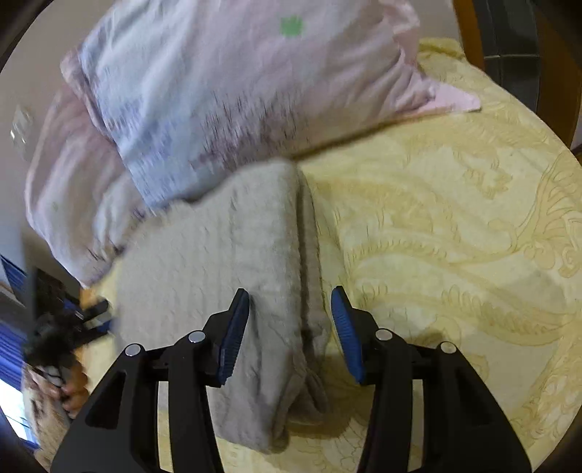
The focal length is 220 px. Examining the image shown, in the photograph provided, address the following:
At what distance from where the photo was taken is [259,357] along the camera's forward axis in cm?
10.3

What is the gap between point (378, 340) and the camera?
7.1cm

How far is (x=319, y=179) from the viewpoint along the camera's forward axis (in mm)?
198

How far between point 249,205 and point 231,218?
0.057ft

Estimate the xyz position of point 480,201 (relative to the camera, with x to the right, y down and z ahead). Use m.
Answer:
(0.136, -0.025, 0.116)

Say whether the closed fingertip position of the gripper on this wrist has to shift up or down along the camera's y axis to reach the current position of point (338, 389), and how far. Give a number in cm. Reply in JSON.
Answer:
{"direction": "down", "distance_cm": 5.8}

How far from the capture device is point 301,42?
0.128m

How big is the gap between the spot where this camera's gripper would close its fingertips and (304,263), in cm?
2.5

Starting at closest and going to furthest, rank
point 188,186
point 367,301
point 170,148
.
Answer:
1. point 367,301
2. point 170,148
3. point 188,186

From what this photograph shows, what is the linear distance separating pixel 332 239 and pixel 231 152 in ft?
0.433

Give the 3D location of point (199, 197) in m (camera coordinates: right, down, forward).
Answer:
(-0.112, -0.047, 0.259)

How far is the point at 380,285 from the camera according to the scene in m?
0.130

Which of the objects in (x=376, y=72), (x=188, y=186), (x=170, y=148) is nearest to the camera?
(x=376, y=72)

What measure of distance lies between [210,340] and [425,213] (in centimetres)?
15.1

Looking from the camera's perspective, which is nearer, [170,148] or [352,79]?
[352,79]

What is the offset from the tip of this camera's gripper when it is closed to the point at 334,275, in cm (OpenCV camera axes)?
(2.9, -0.9, 2.0)

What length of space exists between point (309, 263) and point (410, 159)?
12.2cm

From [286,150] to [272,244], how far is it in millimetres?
116

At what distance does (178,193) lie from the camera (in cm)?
24.8

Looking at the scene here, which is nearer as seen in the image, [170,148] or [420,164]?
[420,164]

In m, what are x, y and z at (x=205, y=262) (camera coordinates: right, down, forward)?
(-0.064, 0.020, 0.159)

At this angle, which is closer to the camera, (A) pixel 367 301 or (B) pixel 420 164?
(A) pixel 367 301

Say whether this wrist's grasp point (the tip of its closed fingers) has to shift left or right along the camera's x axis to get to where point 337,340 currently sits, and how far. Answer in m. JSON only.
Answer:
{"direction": "right", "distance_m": 0.028}

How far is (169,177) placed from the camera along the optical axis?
0.235 metres

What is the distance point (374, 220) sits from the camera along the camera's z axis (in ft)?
0.504

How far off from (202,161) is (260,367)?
0.202m

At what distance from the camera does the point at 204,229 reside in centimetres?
17.6
